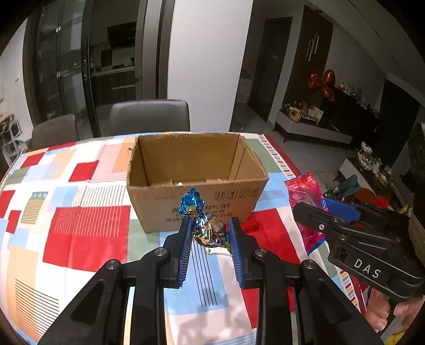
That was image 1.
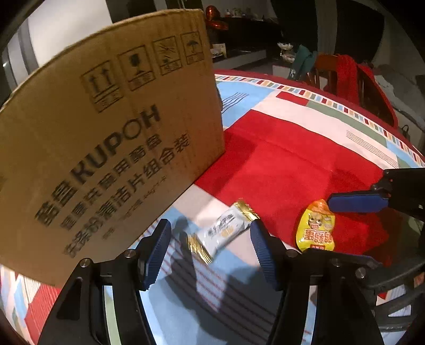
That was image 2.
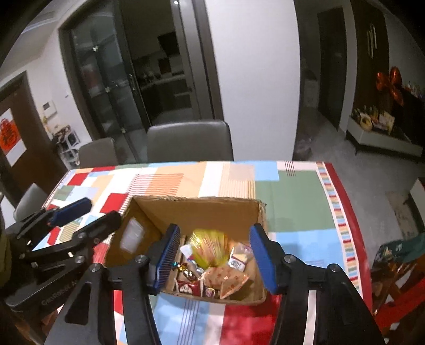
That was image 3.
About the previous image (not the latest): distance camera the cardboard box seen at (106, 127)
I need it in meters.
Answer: 0.071 meters.
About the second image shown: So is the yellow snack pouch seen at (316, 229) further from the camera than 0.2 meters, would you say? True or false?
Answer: False.
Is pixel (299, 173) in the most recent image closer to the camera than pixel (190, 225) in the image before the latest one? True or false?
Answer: False.
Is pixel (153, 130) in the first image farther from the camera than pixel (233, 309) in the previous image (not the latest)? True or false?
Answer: True.
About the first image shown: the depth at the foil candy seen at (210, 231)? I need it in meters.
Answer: 0.113 meters.
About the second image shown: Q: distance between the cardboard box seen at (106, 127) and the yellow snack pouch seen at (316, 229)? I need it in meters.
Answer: 0.150 meters.
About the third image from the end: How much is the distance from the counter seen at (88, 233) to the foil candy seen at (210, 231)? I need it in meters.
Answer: 0.342 meters.
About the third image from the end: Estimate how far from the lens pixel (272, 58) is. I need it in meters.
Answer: 2.145 meters.
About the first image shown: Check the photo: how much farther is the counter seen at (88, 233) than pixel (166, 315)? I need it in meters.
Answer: 0.079 meters.
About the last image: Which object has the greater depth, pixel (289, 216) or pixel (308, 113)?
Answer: Pixel (308, 113).
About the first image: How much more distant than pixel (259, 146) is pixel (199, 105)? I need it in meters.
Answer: 0.671 meters.
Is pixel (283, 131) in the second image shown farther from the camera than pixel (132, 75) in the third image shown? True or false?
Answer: False.
